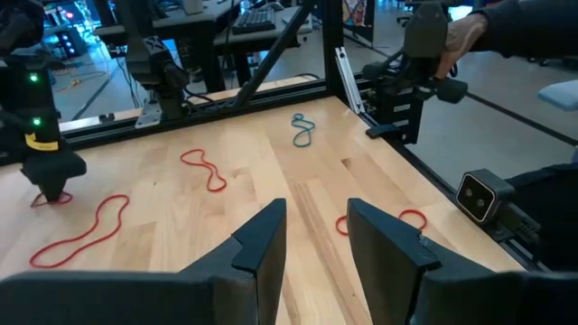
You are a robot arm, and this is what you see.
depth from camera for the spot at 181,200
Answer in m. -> 0.427 m
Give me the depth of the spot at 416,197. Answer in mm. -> 377 mm
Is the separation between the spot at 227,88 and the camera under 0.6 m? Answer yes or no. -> no
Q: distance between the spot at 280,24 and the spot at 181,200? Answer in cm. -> 88.0 cm
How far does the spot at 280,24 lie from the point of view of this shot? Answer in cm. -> 108.3 cm
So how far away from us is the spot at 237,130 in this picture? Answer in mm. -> 589 mm
